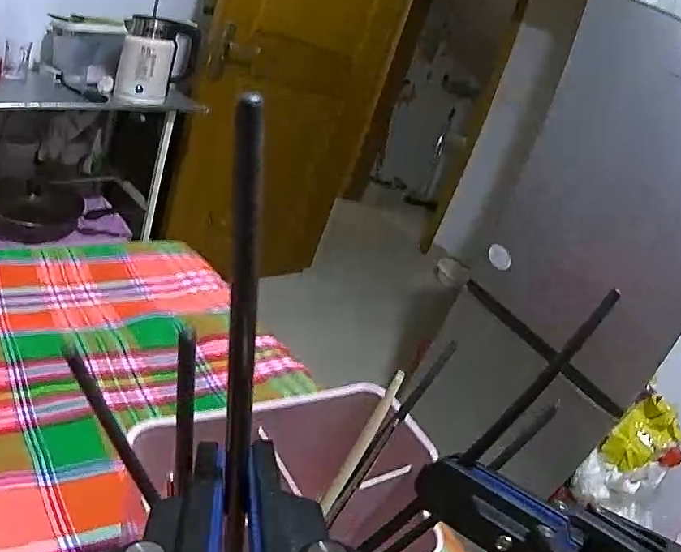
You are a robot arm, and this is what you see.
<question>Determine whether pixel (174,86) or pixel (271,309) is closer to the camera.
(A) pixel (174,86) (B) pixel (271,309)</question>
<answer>A</answer>
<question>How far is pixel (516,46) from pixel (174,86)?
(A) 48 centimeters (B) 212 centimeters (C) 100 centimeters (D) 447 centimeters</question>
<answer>B</answer>
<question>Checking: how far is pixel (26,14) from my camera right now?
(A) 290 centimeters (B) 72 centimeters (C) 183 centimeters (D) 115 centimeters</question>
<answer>D</answer>
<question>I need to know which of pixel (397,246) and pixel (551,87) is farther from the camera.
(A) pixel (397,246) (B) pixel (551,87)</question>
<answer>A</answer>
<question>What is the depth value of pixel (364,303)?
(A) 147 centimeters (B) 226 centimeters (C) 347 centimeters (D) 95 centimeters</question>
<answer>B</answer>
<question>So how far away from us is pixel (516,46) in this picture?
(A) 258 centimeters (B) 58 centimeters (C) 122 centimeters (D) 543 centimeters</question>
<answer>A</answer>
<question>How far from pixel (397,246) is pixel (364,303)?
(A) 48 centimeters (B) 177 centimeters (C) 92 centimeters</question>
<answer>C</answer>
